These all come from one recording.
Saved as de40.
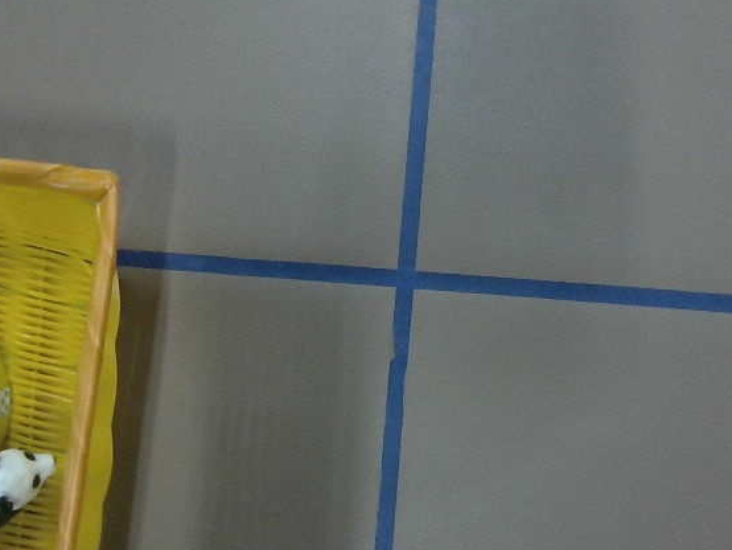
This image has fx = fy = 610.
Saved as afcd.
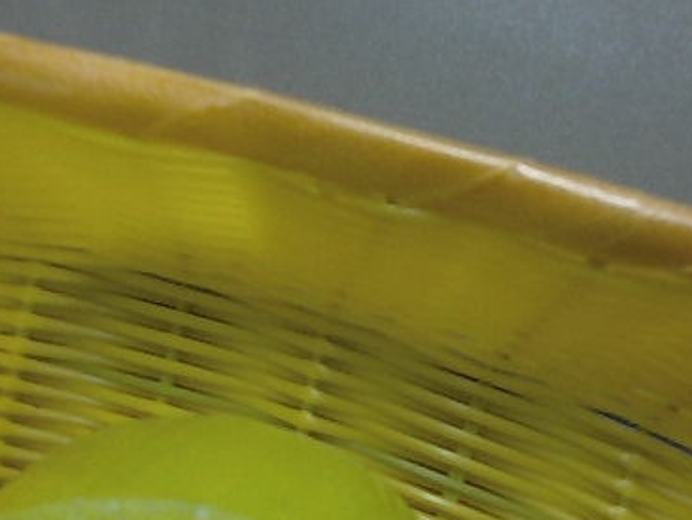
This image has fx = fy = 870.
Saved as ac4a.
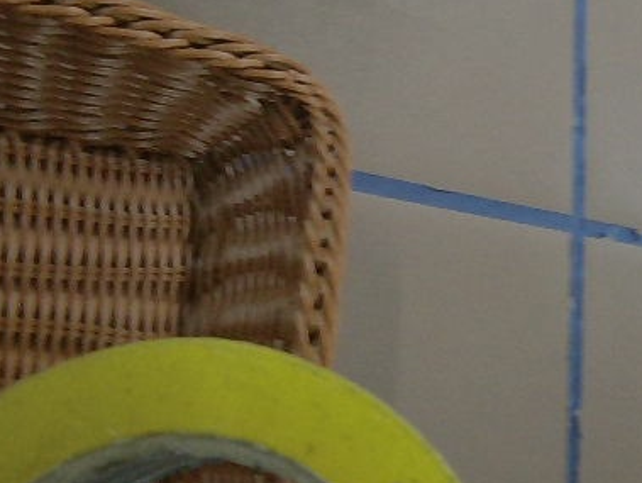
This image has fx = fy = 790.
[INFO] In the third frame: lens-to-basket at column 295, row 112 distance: 29 centimeters
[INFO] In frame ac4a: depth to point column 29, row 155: 30 centimeters
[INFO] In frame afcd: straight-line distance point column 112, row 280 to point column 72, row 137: 6 centimeters
